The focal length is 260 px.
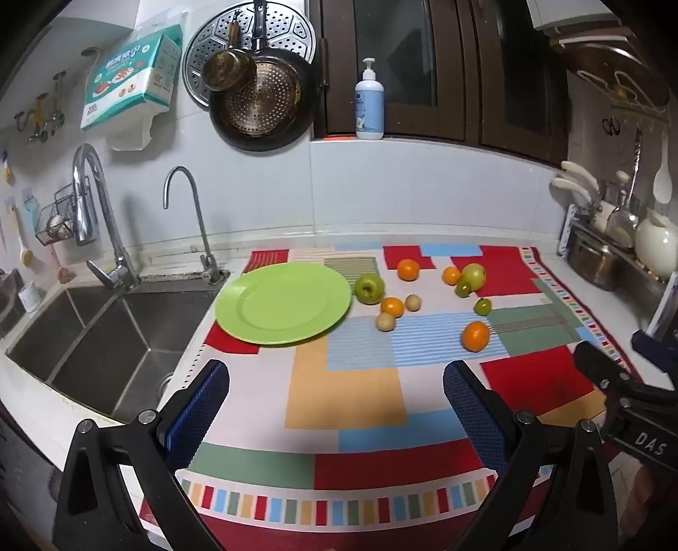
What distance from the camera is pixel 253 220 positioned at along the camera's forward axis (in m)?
0.558

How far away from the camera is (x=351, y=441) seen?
22.5 centimetres

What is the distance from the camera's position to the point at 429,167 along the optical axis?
1.618 feet

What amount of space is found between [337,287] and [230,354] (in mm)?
202

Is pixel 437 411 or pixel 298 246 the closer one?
pixel 437 411

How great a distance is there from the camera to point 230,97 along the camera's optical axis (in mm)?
366

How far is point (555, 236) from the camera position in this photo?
565mm

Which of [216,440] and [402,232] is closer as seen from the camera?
[216,440]

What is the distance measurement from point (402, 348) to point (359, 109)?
18.11 inches

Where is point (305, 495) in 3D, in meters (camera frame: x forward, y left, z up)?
(0.176, 0.027, -0.184)

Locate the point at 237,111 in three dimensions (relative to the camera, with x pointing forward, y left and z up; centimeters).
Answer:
(38.7, 18.7, 33.5)

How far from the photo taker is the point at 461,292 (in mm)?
414

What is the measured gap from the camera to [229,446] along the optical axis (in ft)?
0.700

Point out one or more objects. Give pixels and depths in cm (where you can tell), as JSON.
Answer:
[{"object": "yellow-green apple", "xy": [473, 276], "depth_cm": 41.6}, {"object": "patchwork cloth", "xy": [347, 393], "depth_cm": 27.4}, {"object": "green apple", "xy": [369, 288], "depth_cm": 39.6}, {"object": "green plate", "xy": [282, 303], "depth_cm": 41.9}, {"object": "steel sink", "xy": [97, 334]}, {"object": "soap bottle", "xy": [369, 102], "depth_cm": 42.5}]

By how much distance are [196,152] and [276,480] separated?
1.987ft

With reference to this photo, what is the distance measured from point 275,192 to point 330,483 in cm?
52.5

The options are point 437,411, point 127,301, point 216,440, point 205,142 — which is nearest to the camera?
point 216,440

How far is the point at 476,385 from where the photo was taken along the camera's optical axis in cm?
7.9
